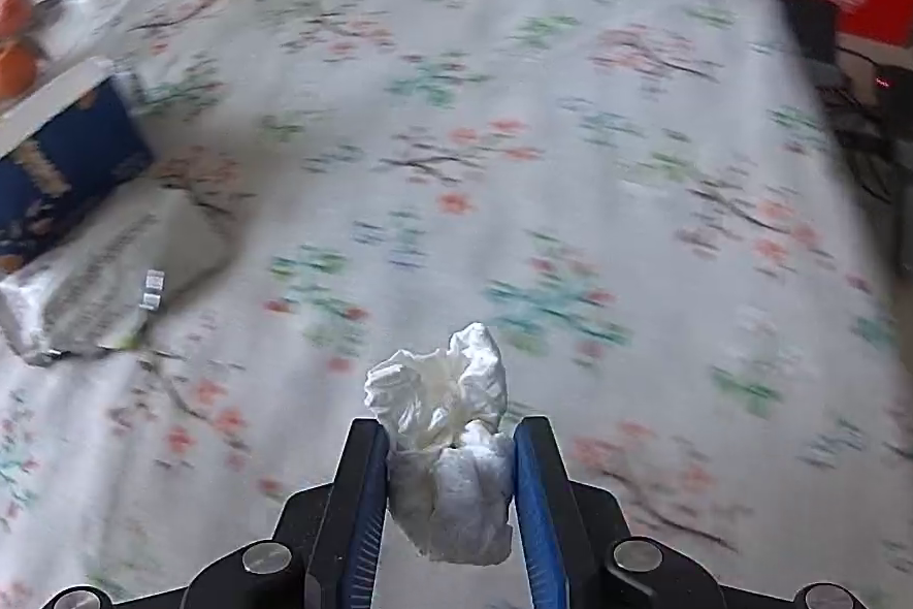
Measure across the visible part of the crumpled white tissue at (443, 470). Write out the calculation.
Real span: about 4.4 cm
Opposite edges: (431, 352), (454, 565)
Apparent span = sqrt((454 - 431)^2 + (565 - 352)^2) = 214 px
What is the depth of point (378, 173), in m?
0.249
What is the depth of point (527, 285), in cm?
21.5
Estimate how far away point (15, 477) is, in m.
0.189
